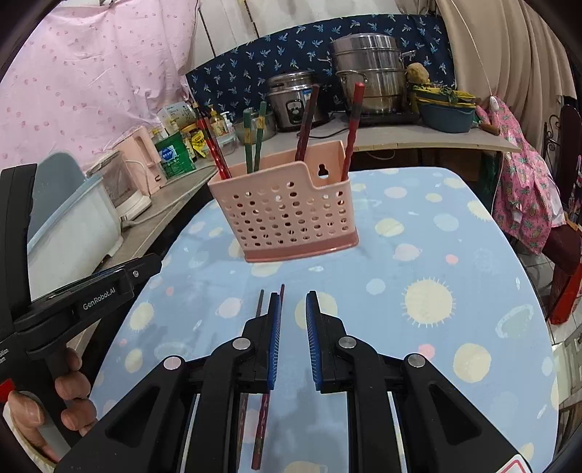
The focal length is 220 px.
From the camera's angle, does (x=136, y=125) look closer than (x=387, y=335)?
No

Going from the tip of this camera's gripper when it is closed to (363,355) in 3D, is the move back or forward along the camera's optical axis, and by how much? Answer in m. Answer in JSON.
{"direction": "back", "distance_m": 0.062}

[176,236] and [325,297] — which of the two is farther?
[176,236]

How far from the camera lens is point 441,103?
0.492m

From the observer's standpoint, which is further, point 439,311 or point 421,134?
point 421,134

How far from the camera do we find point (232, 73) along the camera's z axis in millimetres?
931

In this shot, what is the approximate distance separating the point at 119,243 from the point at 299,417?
537 millimetres

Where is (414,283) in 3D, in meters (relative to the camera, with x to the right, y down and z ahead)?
(0.153, 0.048, 0.250)

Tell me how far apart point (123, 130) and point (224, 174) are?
771 mm

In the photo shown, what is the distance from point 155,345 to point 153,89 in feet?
3.791

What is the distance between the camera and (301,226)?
0.310 meters

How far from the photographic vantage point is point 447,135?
54.4 cm

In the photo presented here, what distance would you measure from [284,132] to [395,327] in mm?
906

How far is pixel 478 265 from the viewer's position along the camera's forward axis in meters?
0.230

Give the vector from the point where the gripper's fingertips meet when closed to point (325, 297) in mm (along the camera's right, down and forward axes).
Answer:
(40, 30, 147)

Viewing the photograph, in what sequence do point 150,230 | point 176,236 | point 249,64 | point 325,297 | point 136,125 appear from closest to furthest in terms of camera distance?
1. point 325,297
2. point 150,230
3. point 176,236
4. point 136,125
5. point 249,64

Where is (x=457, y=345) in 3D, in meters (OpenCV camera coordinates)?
(0.174, 0.106, 0.172)

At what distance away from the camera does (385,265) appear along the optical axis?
28.5cm

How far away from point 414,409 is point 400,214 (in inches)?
14.09

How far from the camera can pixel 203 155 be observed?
0.947m

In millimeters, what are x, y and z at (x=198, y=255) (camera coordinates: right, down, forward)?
(-187, 23, 423)

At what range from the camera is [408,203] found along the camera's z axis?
0.371 m

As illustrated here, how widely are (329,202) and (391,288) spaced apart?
0.135 m

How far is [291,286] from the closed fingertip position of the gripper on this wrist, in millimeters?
176

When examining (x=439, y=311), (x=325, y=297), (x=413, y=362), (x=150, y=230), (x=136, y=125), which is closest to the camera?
(x=413, y=362)

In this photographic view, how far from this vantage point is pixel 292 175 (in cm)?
26.1

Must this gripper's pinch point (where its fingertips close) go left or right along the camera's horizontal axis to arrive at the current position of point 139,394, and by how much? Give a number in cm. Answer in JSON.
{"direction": "left", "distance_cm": 4.8}
